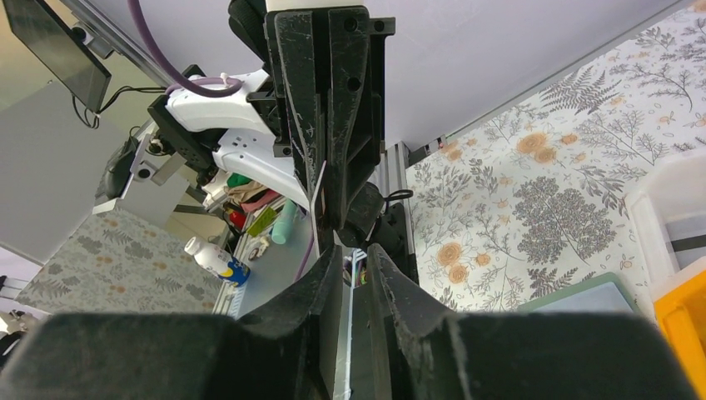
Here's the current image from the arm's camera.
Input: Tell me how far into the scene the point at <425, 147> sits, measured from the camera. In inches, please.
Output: 31.2 inches
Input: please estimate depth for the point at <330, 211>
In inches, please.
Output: 7.4 inches
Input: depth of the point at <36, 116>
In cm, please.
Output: 195.8 centimeters
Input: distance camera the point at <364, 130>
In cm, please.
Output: 23.4 centimeters
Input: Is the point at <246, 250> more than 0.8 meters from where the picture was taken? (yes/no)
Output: yes
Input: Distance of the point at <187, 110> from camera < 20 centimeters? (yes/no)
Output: no
